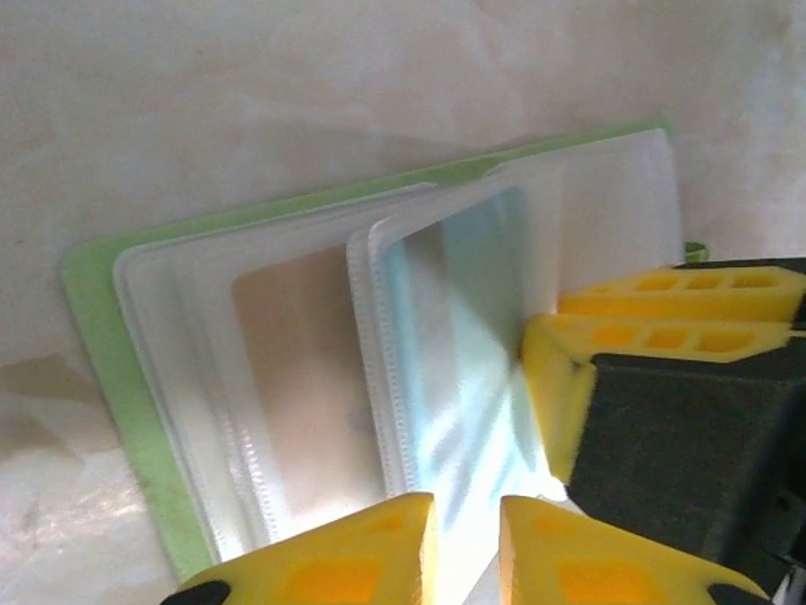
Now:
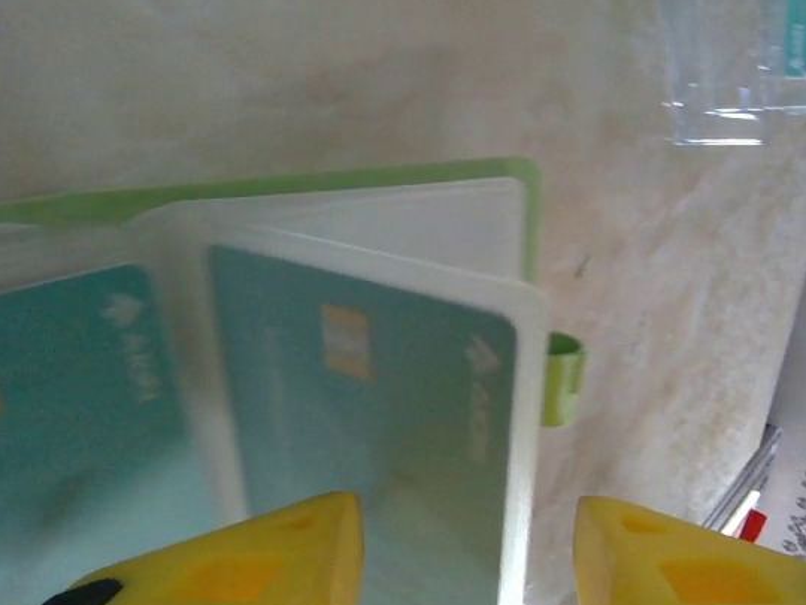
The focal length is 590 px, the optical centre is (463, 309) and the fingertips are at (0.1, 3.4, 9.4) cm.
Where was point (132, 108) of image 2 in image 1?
[470, 120]
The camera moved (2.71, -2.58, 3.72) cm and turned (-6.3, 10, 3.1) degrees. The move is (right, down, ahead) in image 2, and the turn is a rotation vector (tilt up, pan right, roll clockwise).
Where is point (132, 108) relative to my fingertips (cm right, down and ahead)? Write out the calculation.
Same point in image 1: (470, 120)
Lens distortion: small
Corrected for the turn = (470, 120) rotated by (6.3, -10, -3.1) degrees = (351, 45)
Disparity in x = 351 - 132 = 219 px
Pixels from centre = 351 - 463 = -112 px
Depth = (focal length * move right - pixels from centre * move ahead) / disparity = (590 * 2.71 - (-112) * 3.72) / 219 = (1598.9 - (-416.64)) / 219 = 2015.54 / 219 = 9.2 cm
Right of the camera = (x - centre x) * depth / focal length = (132 - 463) * 9.2 / 590 = -5.2 cm
Down from the camera = (y - centre y) * depth / focal length = (108 - 309) * 9.2 / 590 = -3.1 cm
Offset = (right, down, depth) - fingertips = (-5.2, -3.1, 9.2) - (0.1, 3.4, 9.4) = (-5.3, -6.5, -0.2) cm
Between the fingers? no
